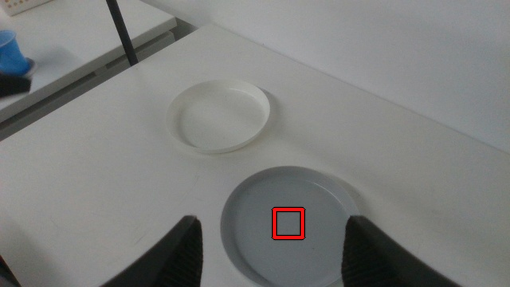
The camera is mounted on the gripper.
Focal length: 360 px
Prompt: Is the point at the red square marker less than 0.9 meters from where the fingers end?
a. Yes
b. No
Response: a.

